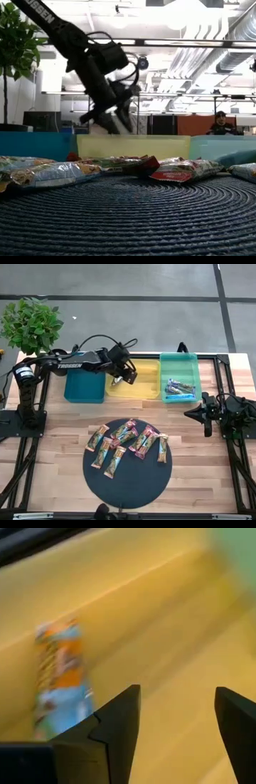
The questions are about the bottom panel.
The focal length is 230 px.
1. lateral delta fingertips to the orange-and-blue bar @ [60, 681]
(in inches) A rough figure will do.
Left by 3in.
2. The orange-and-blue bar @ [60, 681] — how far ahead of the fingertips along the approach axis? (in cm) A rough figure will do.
4cm.
